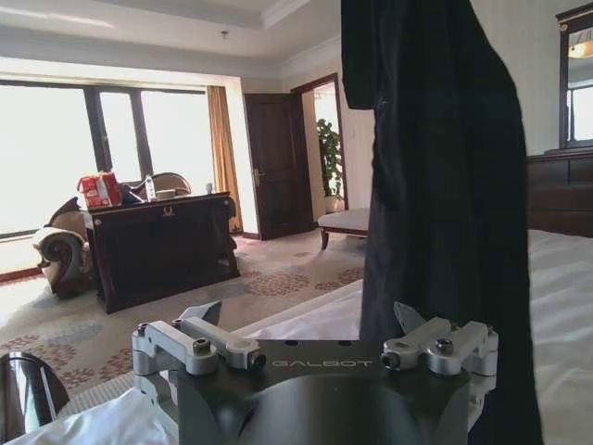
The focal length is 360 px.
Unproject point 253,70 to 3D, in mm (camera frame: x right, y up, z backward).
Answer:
(-536, 2119, -4959)

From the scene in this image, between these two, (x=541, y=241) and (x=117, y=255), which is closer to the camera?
(x=541, y=241)

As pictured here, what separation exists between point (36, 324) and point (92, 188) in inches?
43.03

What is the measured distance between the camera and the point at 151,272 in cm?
308.3

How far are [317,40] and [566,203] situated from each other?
3302mm

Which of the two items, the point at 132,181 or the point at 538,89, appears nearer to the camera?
the point at 538,89

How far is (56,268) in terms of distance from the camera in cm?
317.7

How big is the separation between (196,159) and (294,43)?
2217 mm

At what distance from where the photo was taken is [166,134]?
527.3cm

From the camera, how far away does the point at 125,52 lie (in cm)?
395.5

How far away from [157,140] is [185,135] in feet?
1.431

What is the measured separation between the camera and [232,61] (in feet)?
15.611

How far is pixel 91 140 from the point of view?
4716mm

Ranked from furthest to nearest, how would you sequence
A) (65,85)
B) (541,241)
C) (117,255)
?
(65,85), (117,255), (541,241)

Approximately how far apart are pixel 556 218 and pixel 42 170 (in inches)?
208.27

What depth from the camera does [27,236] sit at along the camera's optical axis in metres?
4.292

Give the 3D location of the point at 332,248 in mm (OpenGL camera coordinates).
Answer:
(455, -270, -4185)

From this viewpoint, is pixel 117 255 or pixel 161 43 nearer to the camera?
pixel 117 255

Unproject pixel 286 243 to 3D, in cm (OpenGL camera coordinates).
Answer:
(-7.4, -23.2, -471.1)

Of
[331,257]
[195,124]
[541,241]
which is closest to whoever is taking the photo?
[541,241]

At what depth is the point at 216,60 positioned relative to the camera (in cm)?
461.9

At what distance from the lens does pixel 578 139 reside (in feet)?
8.961

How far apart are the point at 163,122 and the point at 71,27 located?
189.7cm
